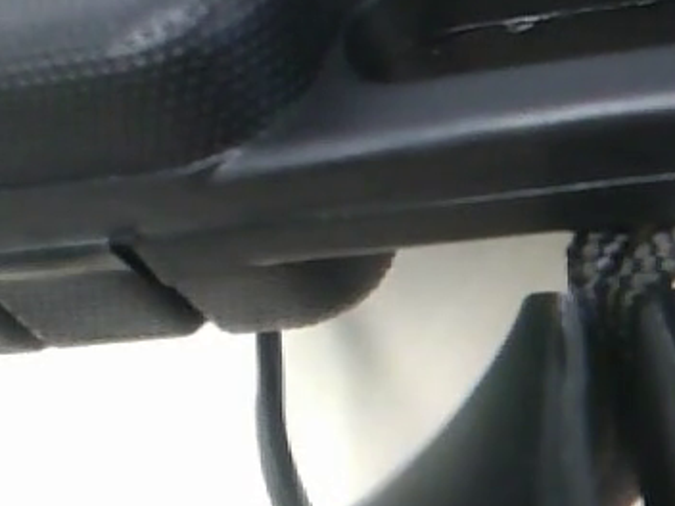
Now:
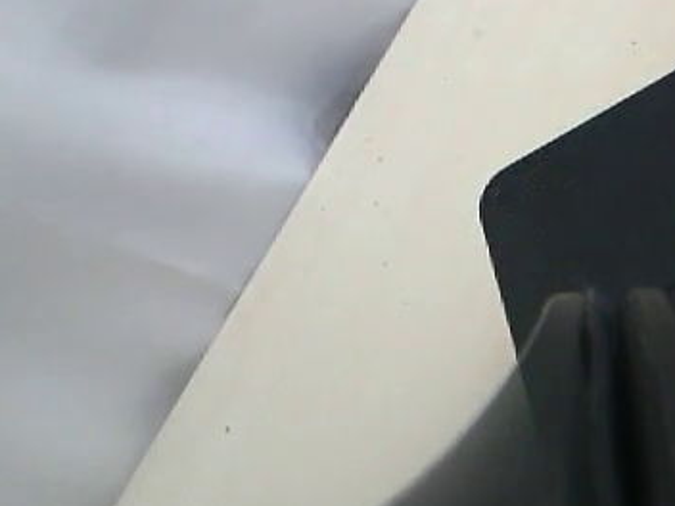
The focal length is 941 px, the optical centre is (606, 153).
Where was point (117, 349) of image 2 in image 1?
out of view
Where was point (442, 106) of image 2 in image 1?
out of view
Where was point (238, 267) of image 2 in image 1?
out of view
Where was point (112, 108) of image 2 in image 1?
out of view
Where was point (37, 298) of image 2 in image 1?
out of view
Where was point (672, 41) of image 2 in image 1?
out of view
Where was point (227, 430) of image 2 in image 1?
out of view
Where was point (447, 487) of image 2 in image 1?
on the gripper
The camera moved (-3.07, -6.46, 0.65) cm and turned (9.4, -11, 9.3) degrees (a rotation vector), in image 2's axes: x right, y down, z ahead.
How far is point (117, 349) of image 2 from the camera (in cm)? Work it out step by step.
In image 1: out of view, so can't triangulate
Estimated depth ≈ 37.3 cm
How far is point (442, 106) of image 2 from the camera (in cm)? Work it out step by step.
In image 1: out of view, so can't triangulate
Estimated depth ≈ 39.9 cm
